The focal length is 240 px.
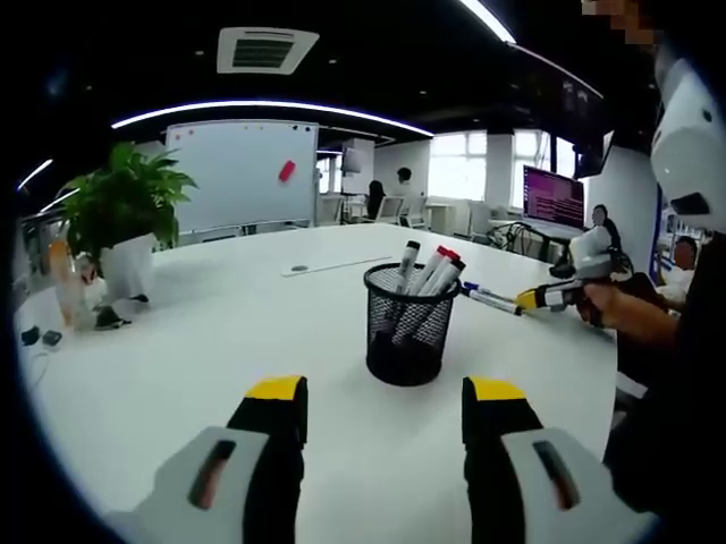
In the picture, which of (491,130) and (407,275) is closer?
(407,275)

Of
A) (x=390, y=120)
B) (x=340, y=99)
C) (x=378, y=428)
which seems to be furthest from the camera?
(x=390, y=120)

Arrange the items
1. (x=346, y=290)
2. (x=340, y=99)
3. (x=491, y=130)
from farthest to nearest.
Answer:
(x=491, y=130) → (x=340, y=99) → (x=346, y=290)

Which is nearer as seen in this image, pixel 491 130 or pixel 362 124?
pixel 491 130

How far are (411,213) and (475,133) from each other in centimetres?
239.1

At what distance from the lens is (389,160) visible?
17.870 ft

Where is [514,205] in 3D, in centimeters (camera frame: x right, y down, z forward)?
(249.8, -126.4, 373.5)

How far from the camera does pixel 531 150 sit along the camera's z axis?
323.3 centimetres

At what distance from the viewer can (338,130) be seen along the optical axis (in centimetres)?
469.7

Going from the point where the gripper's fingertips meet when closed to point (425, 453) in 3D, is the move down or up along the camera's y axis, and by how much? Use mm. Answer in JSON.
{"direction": "down", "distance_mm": 90}

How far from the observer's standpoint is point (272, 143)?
111.2 centimetres

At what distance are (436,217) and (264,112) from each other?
12.598 feet

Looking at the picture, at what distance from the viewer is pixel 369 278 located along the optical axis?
0.752 ft

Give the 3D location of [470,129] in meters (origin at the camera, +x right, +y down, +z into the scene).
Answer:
(1.914, -3.004, 4.028)

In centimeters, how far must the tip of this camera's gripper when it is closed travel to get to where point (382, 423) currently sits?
9.5

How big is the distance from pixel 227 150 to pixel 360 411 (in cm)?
136.5

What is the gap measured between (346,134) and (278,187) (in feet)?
15.143

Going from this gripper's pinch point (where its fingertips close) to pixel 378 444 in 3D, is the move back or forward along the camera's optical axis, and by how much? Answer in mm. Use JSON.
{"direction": "forward", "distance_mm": 32}

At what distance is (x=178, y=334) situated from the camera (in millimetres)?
256

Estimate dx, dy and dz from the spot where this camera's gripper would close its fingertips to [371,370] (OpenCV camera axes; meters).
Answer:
(-0.004, 0.049, 0.113)

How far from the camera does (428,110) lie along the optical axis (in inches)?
146.45

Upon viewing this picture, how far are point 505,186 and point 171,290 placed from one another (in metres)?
4.660

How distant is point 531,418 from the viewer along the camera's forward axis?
0.199 ft

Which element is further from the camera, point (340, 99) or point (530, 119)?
point (340, 99)

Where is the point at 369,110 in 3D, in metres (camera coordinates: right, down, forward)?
(-0.165, -3.199, 3.865)

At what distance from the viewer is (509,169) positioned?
11.742 ft

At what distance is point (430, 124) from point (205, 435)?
5.601 metres
